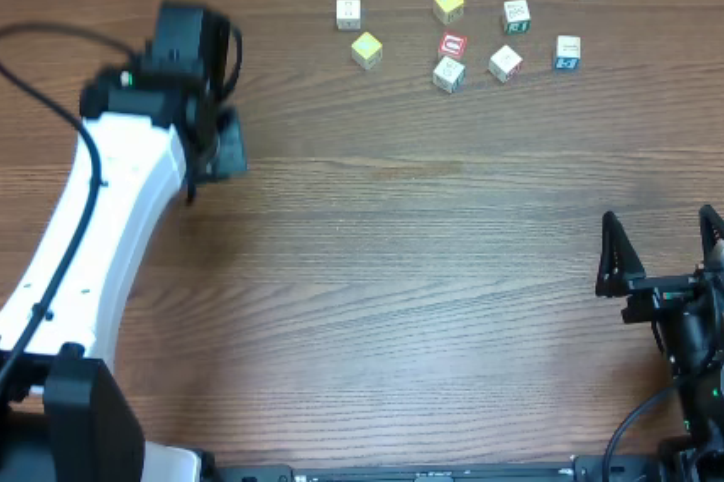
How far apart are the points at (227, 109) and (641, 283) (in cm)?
41.2
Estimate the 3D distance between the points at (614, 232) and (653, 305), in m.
0.079
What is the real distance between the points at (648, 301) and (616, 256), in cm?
5.0
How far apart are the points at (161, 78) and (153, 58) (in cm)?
7.3
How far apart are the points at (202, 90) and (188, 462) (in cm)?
32.5
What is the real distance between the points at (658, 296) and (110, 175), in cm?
46.3
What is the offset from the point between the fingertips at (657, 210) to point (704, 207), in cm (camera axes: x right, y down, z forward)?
4.8, -0.3, 0.5
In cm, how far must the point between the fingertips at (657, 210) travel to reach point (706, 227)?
5.3
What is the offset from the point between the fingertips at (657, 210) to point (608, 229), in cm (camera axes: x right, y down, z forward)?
-5.1, 1.7, -1.1
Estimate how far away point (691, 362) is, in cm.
67.0
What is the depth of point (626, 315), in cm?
72.0
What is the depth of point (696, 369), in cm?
66.6
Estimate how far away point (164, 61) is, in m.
0.609
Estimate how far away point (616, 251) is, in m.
0.707
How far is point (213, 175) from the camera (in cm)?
72.4
